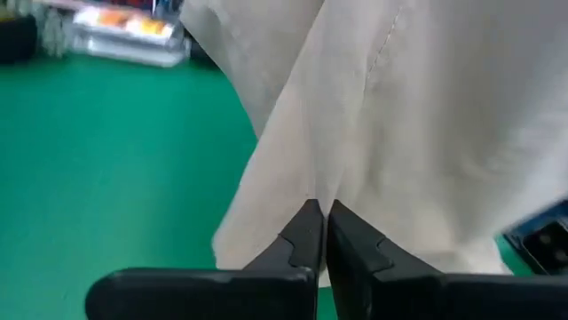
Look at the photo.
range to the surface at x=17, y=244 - 7.8 inches.
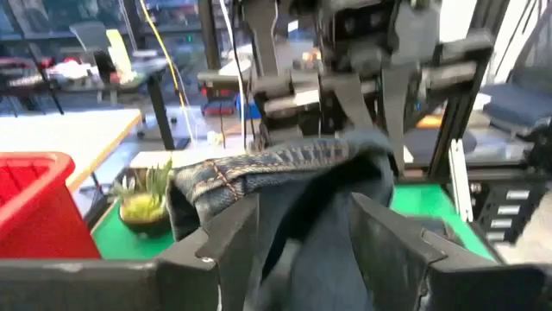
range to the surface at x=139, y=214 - 19.1 inches.
